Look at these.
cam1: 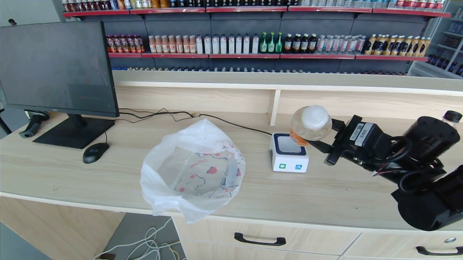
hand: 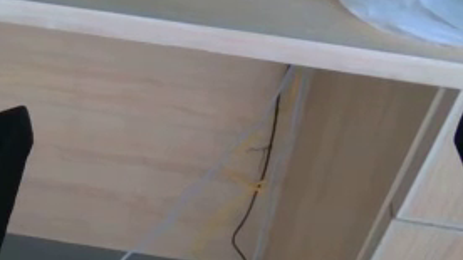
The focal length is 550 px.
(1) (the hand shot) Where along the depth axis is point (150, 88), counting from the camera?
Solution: Looks like 0.971m.
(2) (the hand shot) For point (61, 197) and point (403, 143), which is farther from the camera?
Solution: Point (61, 197) sits farther back.
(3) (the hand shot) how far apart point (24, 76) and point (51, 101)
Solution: Best guess: 0.066m.
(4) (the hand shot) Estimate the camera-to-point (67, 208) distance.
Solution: Roughly 1.215m from the viewpoint.
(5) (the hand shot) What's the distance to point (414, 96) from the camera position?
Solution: About 0.434m.
